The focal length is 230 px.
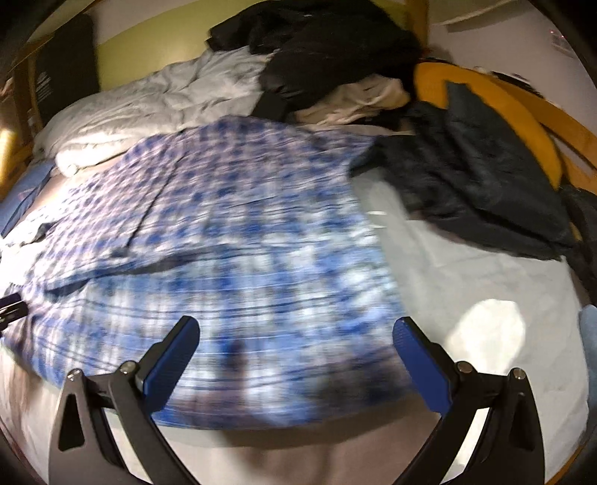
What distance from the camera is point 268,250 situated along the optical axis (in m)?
0.197

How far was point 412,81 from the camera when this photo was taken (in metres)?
0.495

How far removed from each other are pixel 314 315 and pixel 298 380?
47 mm

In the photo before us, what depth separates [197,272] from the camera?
7.13 inches

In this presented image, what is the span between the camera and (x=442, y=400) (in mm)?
55

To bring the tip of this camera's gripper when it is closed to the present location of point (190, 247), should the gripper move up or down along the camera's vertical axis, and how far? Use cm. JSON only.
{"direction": "up", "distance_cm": 4.3}

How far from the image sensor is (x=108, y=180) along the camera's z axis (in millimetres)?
392

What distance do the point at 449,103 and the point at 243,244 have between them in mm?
262

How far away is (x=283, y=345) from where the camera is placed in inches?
5.61

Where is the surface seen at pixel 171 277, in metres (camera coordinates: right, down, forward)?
(-0.110, 0.021, 0.179)

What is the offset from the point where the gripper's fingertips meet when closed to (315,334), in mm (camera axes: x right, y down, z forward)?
(10, 17, 16)

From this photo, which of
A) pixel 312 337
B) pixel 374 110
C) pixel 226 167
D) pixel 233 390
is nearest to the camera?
pixel 233 390

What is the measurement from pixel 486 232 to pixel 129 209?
0.469m

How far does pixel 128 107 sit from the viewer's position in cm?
54.7

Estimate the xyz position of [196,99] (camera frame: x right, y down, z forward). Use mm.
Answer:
(-339, -516, 585)

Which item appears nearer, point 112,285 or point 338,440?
point 338,440

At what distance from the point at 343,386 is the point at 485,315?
132mm

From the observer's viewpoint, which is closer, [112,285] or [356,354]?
[356,354]

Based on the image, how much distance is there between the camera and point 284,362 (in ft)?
0.441

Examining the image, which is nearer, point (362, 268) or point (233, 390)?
point (233, 390)

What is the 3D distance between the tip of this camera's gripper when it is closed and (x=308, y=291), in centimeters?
4.1

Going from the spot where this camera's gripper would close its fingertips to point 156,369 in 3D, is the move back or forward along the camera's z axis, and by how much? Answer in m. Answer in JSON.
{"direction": "back", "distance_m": 0.064}

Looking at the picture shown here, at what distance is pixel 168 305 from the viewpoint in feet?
0.534

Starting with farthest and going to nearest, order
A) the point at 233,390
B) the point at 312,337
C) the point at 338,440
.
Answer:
the point at 312,337, the point at 233,390, the point at 338,440

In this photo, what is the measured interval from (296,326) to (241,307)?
4.4 centimetres

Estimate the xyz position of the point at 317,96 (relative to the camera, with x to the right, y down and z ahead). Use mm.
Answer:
(46, -372, 452)

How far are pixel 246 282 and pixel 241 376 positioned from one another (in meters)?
0.074
